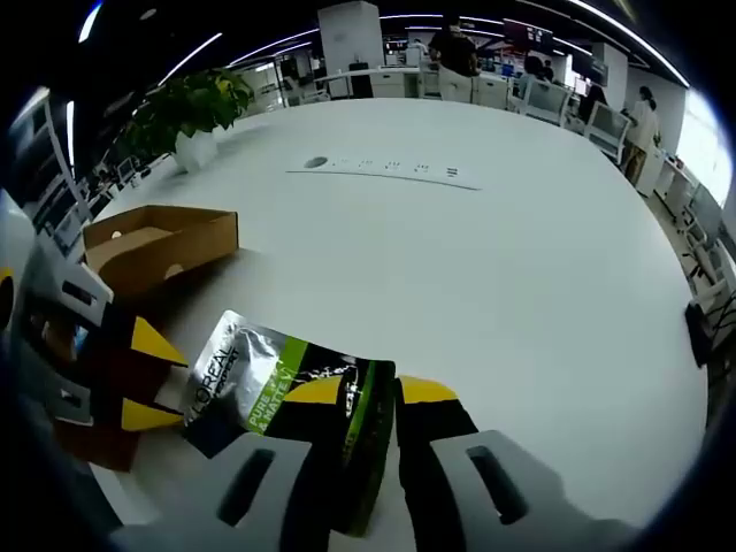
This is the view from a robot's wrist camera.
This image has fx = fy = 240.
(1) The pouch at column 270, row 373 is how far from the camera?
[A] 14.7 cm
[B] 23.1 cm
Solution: A
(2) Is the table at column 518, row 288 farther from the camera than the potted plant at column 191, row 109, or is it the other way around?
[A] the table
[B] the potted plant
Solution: B
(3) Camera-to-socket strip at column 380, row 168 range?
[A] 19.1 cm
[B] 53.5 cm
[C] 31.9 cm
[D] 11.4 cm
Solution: C
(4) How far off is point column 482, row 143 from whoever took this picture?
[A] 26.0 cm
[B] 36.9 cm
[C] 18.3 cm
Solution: B
